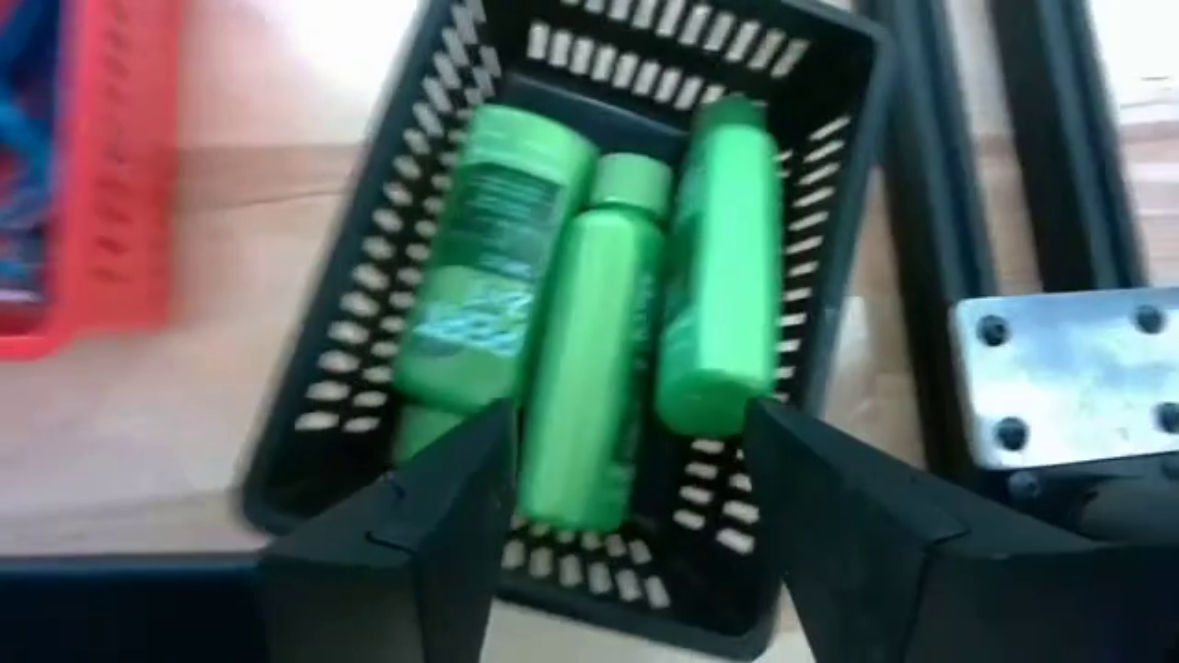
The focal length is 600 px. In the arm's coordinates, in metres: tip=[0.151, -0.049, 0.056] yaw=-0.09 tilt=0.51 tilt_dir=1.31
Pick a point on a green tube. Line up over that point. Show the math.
Green tube: pixel (583, 424)
Where the gripper would land: (615, 428)
Offset right in the image ≈ -0.008 m
Offset up in the image ≈ 0.001 m
Image right, in the arm's axes = (cos(yaw), sin(yaw)) = (cos(-0.09), sin(-0.09)) = (0.996, -0.090)
Image up, in the arm's axes = (-sin(yaw), cos(yaw)) = (0.090, 0.996)
Move = offset right × image right + offset up × image up = -0.008 × (0.996, -0.090) + 0.001 × (0.090, 0.996) = (-0.008, 0.002) m
Goal = tip + move = (0.151, -0.049) + (-0.008, 0.002) = (0.143, -0.047) m
Length of the move = √((-0.008)² + 0.002²) = 0.008 m
Already lined up (within 0.02 m)? 0.008 < 0.02, so yes
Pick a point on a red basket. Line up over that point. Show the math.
Red basket: pixel (107, 260)
Where the gripper would land: (615, 428)
Offset right in the image ≈ -0.121 m
Offset up in the image ≈ 0.038 m
Image right, in the arm's axes = (cos(yaw), sin(yaw)) = (cos(-0.09), sin(-0.09)) = (0.996, -0.090)
Image up, in the arm's axes = (-sin(yaw), cos(yaw)) = (0.090, 0.996)
Move = offset right × image right + offset up × image up = -0.121 × (0.996, -0.090) + 0.038 × (0.090, 0.996) = (-0.117, 0.049) m
Goal = tip + move = (0.151, -0.049) + (-0.117, 0.049) = (0.034, 0.000) m
Length of the move = √((-0.117)² + 0.049²) = 0.127 m
Already lined up (within 0.02 m)? 0.127 ≥ 0.02, so no
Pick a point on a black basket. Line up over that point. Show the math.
Black basket: pixel (612, 65)
Where the gripper would land: (615, 428)
Offset right in the image ≈ 0.002 m
Offset up in the image ≈ 0.106 m
Image right, in the arm's axes = (cos(yaw), sin(yaw)) = (cos(-0.09), sin(-0.09)) = (0.996, -0.090)
Image up, in the arm's axes = (-sin(yaw), cos(yaw)) = (0.090, 0.996)
Move = offset right × image right + offset up × image up = 0.002 × (0.996, -0.090) + 0.106 × (0.090, 0.996) = (0.012, 0.105) m
Goal = tip + move = (0.151, -0.049) + (0.012, 0.105) = (0.163, 0.056) m
Length of the move = √(0.012² + 0.105²) = 0.106 m
Already lined up (within 0.02 m)? 0.106 ≥ 0.02, so no
